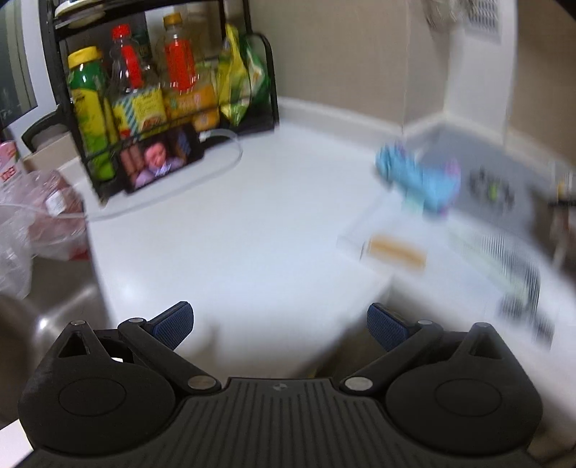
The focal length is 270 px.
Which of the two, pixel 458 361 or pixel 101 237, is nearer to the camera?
pixel 458 361

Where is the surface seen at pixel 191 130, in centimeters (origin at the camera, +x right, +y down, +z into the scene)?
(-15.6, -19.9, 40.5)

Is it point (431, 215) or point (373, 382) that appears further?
point (431, 215)

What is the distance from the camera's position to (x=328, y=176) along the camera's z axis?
0.373m

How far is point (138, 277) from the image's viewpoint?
25.2 centimetres

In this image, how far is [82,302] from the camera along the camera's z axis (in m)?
0.418

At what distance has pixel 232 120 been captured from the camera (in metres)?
0.456

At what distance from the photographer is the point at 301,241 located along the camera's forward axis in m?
0.274

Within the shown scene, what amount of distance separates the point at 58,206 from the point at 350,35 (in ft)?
1.878

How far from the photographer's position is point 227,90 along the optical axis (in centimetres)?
42.3

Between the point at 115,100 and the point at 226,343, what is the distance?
15.73 inches

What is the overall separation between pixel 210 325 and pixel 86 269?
0.354 metres

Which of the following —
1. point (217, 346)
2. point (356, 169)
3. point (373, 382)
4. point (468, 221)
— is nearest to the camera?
point (373, 382)

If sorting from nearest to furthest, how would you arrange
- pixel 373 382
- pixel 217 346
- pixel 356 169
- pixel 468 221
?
pixel 373 382
pixel 217 346
pixel 468 221
pixel 356 169

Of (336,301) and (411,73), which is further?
(411,73)

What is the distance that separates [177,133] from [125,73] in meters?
0.144

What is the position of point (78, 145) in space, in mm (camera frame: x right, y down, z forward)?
(-312, -156, 298)

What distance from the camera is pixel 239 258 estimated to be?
0.262 metres

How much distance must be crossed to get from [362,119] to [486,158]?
0.255m

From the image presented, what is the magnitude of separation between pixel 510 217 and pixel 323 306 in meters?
0.294

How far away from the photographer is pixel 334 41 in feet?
1.285

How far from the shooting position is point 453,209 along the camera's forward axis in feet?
0.937

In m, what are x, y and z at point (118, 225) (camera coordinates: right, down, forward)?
(-0.232, -0.033, 0.326)
